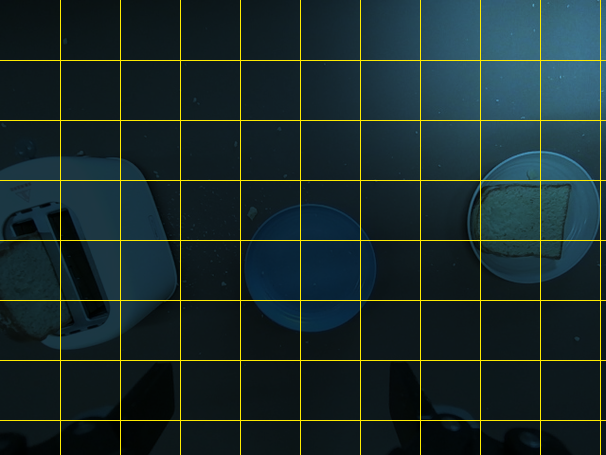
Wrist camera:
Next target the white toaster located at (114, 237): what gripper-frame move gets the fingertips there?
Left 21.0 cm / up 3.3 cm / forward 25.7 cm
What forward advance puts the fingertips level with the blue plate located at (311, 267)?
40.3 cm
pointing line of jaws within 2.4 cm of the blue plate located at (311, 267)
No
